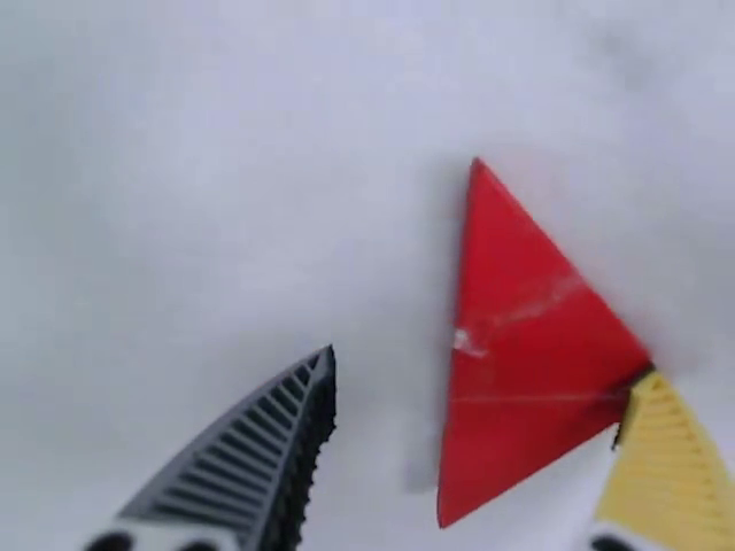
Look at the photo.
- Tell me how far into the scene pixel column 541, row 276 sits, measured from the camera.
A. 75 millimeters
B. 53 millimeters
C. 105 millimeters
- C. 105 millimeters
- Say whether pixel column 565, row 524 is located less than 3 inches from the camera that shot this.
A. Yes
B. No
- B. No
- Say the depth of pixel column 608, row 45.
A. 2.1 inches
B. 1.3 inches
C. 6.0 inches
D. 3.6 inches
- D. 3.6 inches
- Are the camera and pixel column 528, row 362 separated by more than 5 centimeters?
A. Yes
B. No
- A. Yes
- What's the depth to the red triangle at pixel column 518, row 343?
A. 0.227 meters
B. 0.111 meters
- B. 0.111 meters
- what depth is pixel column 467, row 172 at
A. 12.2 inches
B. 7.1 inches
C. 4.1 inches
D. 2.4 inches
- C. 4.1 inches
